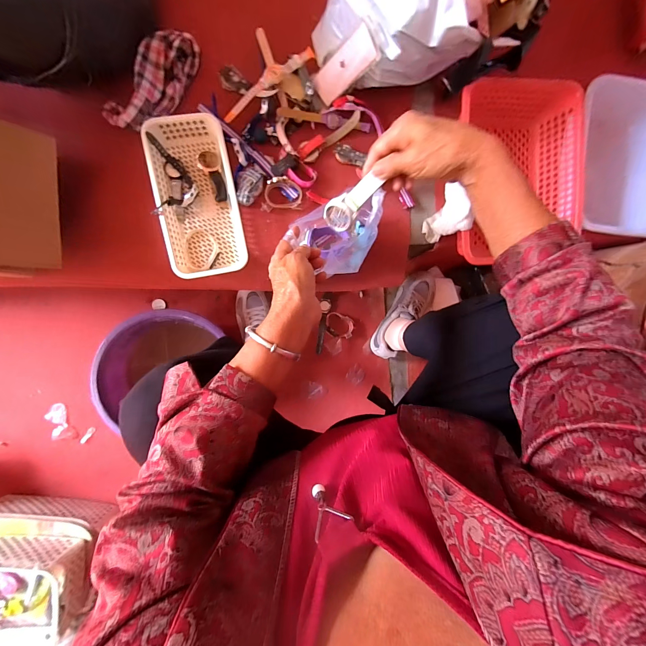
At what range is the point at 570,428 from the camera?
7.59 inches

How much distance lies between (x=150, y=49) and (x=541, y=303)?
70.8 cm

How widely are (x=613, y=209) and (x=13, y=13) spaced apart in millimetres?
1092

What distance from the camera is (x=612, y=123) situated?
0.625 meters

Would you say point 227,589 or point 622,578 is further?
point 227,589

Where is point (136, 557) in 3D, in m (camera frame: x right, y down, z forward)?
(-0.130, 0.164, 0.198)

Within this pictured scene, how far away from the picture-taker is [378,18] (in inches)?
16.95

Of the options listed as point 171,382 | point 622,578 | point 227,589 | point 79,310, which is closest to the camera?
point 622,578

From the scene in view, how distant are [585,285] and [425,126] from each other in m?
0.205

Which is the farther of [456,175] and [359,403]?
[359,403]

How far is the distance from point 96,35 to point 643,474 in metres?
0.763

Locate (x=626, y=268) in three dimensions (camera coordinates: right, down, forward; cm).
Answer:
(58.4, -10.6, 54.7)

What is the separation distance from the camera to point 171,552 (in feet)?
0.641

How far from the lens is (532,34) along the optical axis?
441 millimetres

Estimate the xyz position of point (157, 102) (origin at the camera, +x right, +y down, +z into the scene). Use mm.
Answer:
(-292, -387, 500)

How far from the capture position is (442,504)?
0.175 m

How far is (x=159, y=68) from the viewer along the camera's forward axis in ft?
1.624

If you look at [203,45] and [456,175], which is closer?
[456,175]

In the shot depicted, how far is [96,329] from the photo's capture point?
69.0 centimetres

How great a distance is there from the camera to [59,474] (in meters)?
0.706

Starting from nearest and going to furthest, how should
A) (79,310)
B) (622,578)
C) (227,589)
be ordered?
(622,578)
(227,589)
(79,310)

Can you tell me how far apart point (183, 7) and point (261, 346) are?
27.91 inches

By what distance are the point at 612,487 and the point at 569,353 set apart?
0.111m
